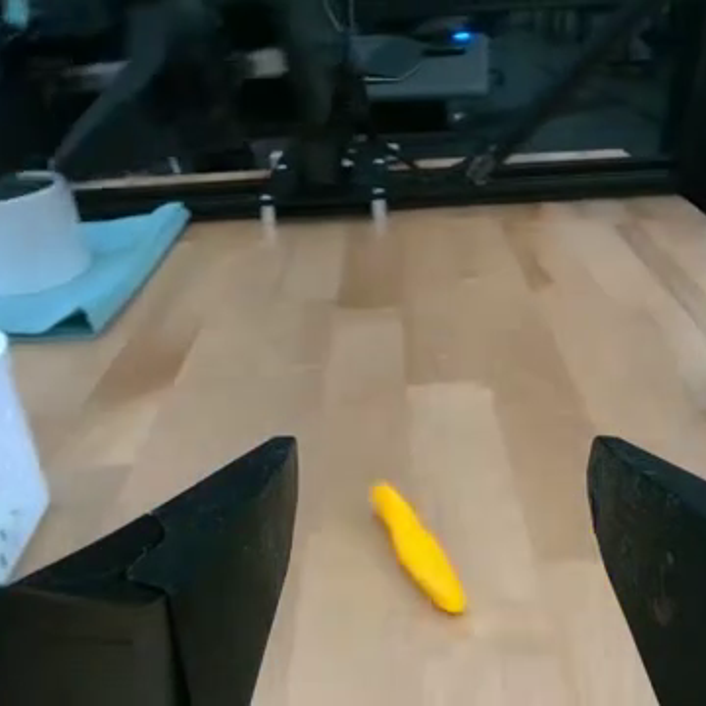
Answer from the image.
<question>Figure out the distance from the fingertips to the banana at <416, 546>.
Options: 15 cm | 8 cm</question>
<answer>15 cm</answer>
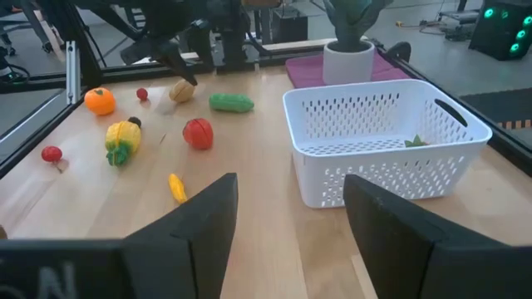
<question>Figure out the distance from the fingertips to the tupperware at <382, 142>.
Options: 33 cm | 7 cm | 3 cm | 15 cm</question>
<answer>33 cm</answer>
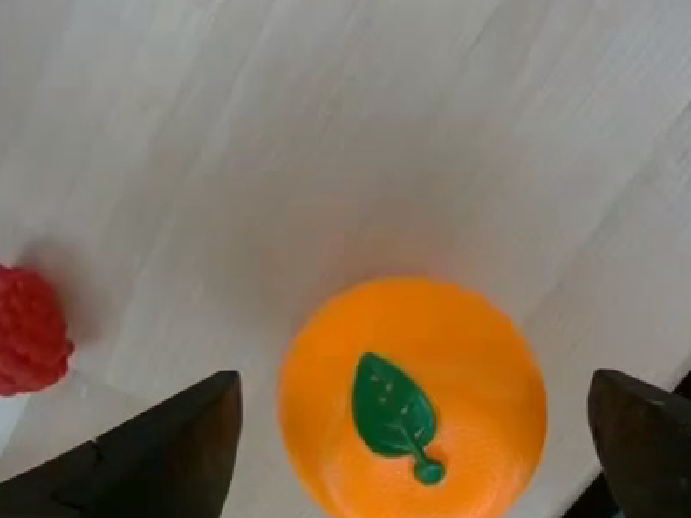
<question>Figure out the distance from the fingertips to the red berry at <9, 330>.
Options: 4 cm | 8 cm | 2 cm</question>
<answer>8 cm</answer>
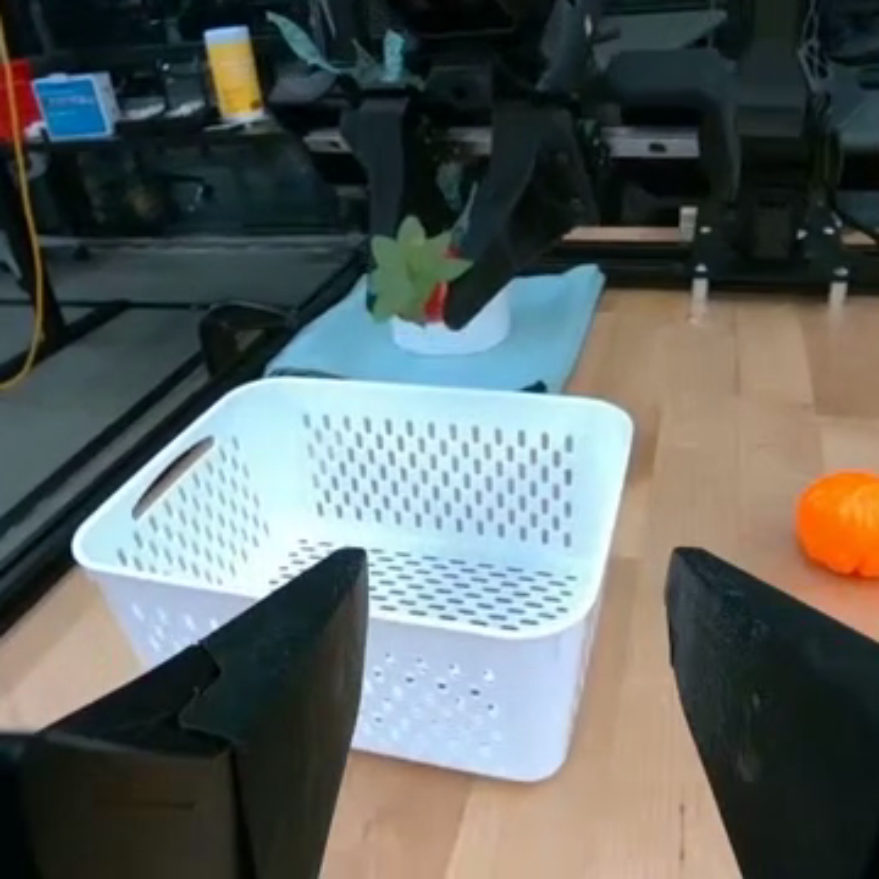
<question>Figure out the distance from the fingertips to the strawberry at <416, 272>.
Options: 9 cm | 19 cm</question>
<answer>19 cm</answer>
